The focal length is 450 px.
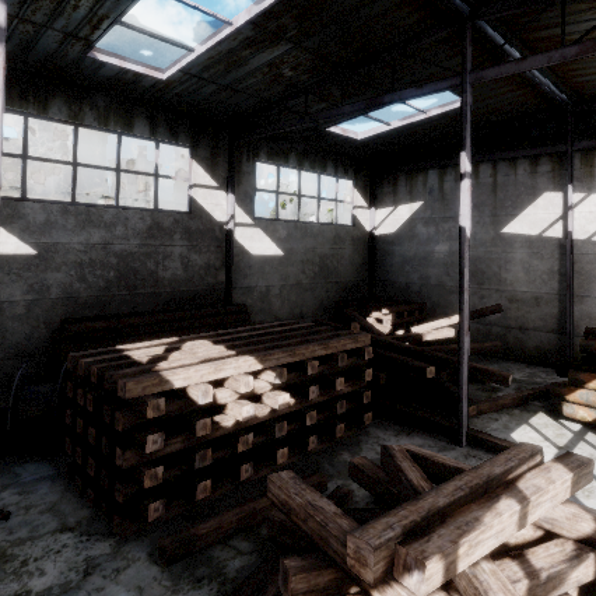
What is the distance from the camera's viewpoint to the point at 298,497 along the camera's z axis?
13.6 feet

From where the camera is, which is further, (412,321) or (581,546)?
(412,321)

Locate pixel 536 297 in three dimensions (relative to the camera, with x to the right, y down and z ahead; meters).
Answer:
(8.17, -0.13, 15.31)

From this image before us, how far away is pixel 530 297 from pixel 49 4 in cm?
1574

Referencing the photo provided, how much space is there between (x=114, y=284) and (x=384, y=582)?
10631mm

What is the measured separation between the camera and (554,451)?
29.9 feet

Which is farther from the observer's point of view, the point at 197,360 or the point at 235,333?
the point at 235,333

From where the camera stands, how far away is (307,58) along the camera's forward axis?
9.97 meters

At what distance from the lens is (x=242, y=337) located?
30.8ft

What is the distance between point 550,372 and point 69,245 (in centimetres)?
1475

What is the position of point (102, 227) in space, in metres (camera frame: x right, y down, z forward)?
(-5.10, -1.92, 11.65)

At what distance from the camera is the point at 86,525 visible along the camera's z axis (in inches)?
263

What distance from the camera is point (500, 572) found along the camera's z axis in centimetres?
337

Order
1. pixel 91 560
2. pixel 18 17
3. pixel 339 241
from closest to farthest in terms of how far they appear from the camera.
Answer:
1. pixel 91 560
2. pixel 18 17
3. pixel 339 241

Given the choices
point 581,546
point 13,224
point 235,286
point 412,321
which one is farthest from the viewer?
point 412,321

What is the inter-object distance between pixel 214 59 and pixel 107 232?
5.26 meters

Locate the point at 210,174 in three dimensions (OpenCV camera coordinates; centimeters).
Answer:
(-275, -397, 1373)

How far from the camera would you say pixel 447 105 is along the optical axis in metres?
13.7

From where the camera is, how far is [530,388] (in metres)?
13.1

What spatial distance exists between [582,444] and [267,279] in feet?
33.0

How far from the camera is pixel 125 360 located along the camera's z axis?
7.30 m

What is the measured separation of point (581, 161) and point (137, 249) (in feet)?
46.0

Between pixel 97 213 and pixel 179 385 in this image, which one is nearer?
pixel 179 385
